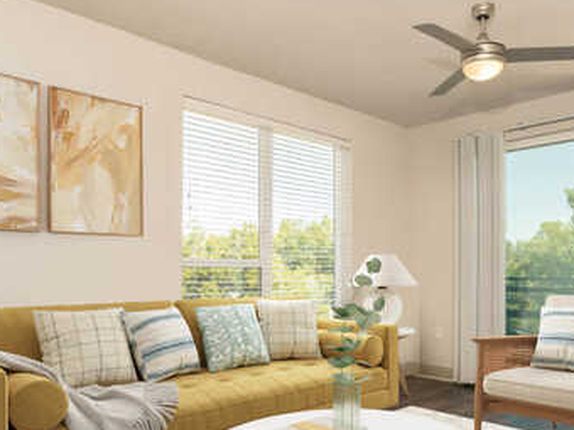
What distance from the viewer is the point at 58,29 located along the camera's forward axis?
129 inches

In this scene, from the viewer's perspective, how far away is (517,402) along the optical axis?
262cm

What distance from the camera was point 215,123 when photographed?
4.01 metres

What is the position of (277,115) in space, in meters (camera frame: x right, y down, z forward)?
(-0.05, -0.80, 4.34)

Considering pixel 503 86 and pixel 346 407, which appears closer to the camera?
pixel 346 407

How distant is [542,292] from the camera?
4.15 metres

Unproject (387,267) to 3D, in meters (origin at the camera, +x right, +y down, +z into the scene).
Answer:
(0.84, 0.43, 4.17)

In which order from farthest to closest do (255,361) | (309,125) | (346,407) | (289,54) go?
1. (309,125)
2. (289,54)
3. (255,361)
4. (346,407)

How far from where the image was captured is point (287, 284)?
434 cm

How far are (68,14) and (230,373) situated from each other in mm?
2308

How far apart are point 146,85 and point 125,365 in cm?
183

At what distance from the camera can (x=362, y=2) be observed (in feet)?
9.85

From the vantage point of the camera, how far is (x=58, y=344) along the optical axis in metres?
2.65

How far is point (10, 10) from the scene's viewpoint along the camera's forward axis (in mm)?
3129

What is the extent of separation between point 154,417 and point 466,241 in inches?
132

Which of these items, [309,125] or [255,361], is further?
[309,125]

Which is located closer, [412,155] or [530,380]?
[530,380]

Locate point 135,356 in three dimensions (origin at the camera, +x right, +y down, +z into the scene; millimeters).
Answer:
(-813, 786, 2907)

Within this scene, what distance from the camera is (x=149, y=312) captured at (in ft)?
9.96

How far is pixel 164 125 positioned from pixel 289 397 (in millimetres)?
1997

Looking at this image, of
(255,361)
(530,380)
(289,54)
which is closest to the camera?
(530,380)

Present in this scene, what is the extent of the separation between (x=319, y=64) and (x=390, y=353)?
2152 millimetres

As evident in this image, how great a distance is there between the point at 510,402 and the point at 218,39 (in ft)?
9.48
